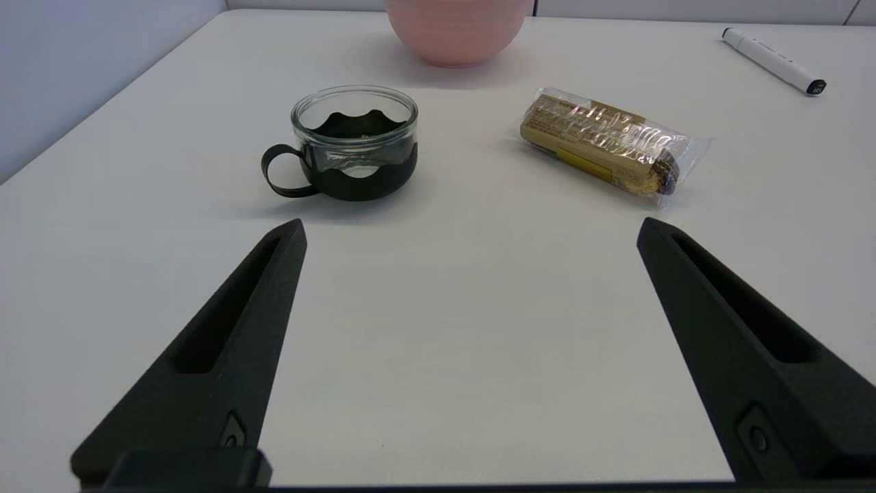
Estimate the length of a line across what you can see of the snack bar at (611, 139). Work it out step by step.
Physical span ≈ 4.9 cm
Edge pixels: (598, 178), (622, 110)
Apparent span = √((622 - 598)² + (178 - 110)²) = 72 px
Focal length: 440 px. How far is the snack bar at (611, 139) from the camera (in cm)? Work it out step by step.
Depth = focal length · physical span / apparent span = 440 · 4.9 / 72 = 29.9 cm
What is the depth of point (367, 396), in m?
0.191
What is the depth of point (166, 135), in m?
0.349
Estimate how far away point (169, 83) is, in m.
0.421
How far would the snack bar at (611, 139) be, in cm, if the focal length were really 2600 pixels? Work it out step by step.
Depth = focal length · physical span / apparent span = 2600 · 4.9 / 72 = 176.9 cm
